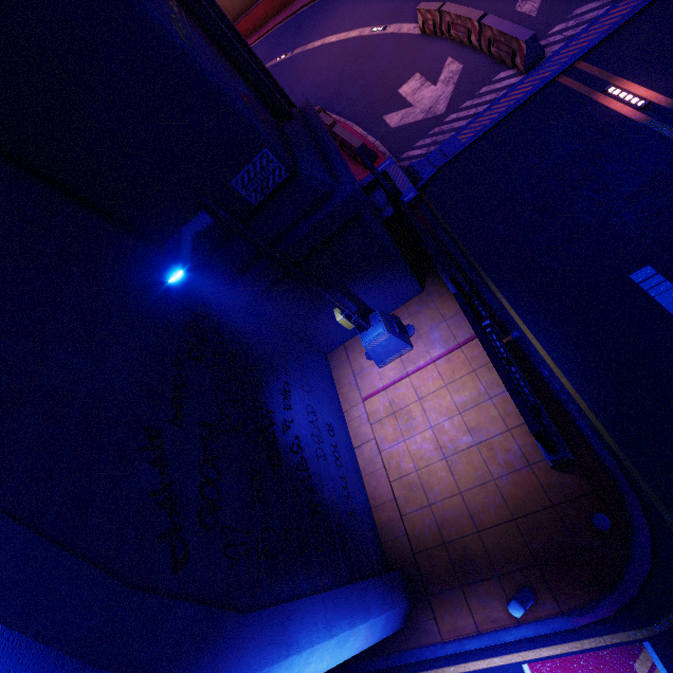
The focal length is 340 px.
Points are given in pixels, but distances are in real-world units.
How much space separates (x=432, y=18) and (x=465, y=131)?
6560 mm

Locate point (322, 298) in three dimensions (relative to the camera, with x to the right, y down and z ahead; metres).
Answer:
(-0.35, -0.92, 8.30)

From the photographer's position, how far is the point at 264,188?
627 cm

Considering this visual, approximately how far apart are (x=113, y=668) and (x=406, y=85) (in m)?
17.2

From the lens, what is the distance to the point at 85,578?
292 centimetres

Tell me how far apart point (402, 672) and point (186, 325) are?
299 inches

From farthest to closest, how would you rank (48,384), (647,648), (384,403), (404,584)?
(384,403) > (404,584) > (647,648) > (48,384)

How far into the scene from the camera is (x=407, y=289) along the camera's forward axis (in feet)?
28.9

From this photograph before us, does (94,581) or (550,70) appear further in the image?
(550,70)

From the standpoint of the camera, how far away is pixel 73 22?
4.11 meters

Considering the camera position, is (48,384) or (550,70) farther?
(550,70)

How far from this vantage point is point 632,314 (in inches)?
250

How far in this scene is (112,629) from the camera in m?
2.89

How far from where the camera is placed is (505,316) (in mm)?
7520

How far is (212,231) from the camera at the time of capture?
667cm

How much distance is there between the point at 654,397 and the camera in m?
5.73

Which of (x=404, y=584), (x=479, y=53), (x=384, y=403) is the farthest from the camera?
(x=479, y=53)

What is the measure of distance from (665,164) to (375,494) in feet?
30.5

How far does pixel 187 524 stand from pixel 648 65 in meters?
13.2

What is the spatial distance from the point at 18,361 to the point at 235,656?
3.90 metres

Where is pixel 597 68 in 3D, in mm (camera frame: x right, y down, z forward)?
(6728, -6918, 8736)

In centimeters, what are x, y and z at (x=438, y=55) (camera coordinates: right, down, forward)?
(391, -1074, 1296)

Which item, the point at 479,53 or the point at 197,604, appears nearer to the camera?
the point at 197,604
